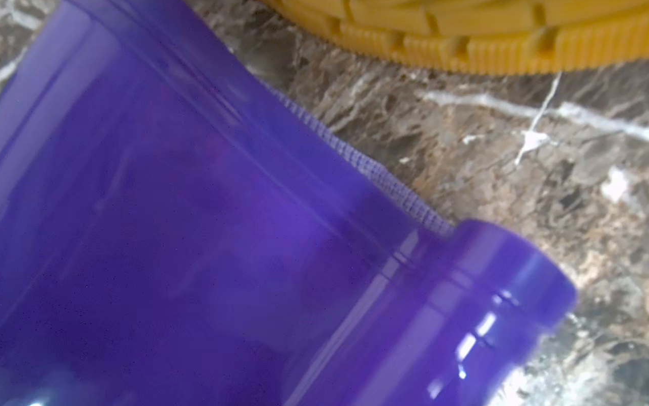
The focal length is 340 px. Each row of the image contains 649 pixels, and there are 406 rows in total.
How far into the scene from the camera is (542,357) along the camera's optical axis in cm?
9.6

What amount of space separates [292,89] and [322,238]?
0.047 metres

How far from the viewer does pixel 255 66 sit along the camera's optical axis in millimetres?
114

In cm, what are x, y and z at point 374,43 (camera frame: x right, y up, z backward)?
(1.4, 4.1, -9.8)

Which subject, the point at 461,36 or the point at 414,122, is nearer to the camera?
the point at 461,36

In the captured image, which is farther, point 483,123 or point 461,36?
point 483,123

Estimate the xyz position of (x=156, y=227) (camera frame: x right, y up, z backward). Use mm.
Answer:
(-49, -7, -99)

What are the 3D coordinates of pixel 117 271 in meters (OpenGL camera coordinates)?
(-0.061, -0.019, -0.099)

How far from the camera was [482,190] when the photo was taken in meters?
0.103

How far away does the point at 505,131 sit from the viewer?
10.4cm

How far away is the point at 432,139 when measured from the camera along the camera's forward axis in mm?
106

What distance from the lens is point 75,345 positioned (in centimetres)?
9.9

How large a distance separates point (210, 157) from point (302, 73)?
39 millimetres

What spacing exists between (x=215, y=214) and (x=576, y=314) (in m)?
0.108

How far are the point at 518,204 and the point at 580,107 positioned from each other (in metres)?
0.032

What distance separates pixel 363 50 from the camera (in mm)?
107

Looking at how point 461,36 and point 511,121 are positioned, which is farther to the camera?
point 511,121

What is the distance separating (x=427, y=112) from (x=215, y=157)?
0.065 metres

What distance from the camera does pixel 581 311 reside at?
97 millimetres

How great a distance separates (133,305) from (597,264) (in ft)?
0.448

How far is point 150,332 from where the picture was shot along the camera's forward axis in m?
0.098
